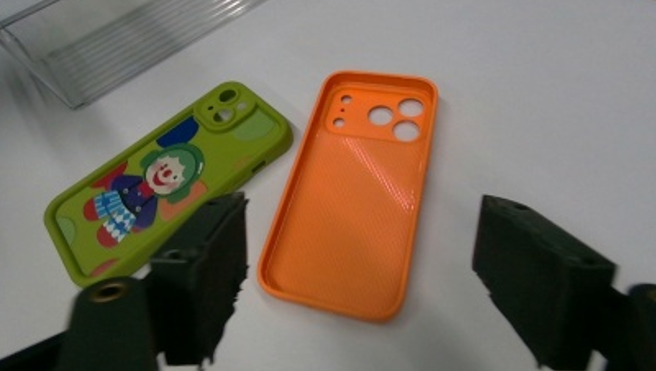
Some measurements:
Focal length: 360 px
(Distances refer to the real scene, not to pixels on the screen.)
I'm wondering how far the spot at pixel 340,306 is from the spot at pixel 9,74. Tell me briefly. About 36.3 cm.
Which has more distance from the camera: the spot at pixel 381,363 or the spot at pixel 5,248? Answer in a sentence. The spot at pixel 5,248 is deeper.
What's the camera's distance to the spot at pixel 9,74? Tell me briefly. Close to 31.8 cm.
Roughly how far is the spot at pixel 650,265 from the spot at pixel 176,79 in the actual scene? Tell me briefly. About 32.0 cm, straight-line.
